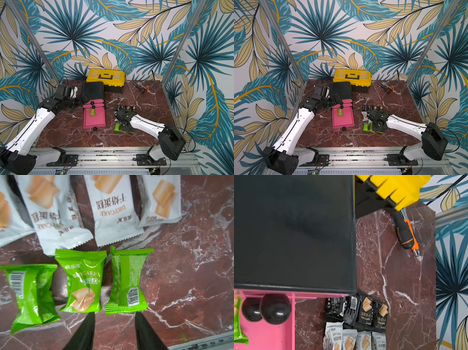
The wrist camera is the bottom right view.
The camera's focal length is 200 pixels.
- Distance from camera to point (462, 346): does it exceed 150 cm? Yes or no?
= No
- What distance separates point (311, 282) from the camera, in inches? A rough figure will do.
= 7
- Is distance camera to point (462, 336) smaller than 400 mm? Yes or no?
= No
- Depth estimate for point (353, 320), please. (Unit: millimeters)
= 440
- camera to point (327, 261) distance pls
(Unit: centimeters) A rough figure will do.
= 19
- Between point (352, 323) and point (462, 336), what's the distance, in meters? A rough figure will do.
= 0.51
